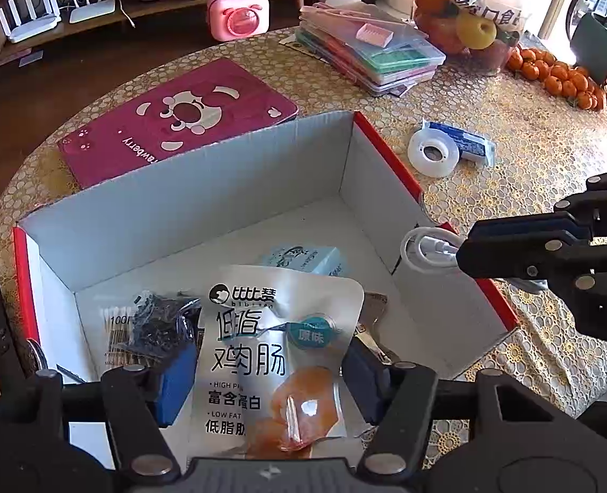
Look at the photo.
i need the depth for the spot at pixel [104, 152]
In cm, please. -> About 38.9 centimeters from the camera.
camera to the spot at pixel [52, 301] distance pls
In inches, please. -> Close to 9.8 inches.
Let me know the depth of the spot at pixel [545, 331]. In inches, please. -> I'd say 13.3 inches.
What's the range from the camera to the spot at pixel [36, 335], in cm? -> Roughly 19.4 centimeters.
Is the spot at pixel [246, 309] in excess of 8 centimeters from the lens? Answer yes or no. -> yes
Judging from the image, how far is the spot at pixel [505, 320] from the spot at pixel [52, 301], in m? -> Best guess: 0.314 meters.
